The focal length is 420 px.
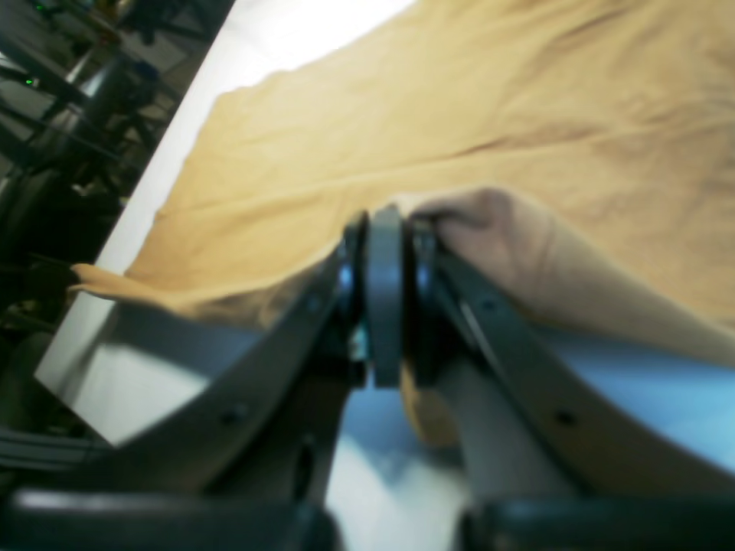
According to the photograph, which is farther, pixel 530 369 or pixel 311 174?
pixel 311 174

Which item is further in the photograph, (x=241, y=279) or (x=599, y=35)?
(x=241, y=279)

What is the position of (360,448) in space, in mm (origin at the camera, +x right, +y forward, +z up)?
(-3, 232, -95)

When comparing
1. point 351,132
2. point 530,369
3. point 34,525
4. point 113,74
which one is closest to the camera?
point 34,525

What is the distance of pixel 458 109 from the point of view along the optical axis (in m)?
0.293

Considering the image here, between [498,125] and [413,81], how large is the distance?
0.371 ft

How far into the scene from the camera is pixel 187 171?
1.982 feet

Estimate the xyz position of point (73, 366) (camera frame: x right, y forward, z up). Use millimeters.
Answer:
(-381, 577, -118)

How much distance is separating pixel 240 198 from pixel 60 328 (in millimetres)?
436

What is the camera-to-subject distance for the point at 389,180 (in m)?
0.307

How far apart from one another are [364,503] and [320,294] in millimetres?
170

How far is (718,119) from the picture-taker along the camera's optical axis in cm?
17.6

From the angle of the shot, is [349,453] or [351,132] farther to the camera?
[351,132]

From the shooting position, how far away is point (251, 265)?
39.0 centimetres

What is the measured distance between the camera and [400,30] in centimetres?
39.4

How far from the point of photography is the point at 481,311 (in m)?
0.081

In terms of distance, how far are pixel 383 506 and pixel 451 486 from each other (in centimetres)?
4.0

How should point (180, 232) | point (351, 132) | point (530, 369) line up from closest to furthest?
point (530, 369), point (351, 132), point (180, 232)

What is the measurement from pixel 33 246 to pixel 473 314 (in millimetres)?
1028

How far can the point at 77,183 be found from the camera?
886mm

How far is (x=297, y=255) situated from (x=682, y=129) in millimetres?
265

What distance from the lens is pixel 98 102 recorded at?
891 millimetres

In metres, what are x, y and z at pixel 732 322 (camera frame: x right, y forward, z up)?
(0.134, 0.143, -0.017)
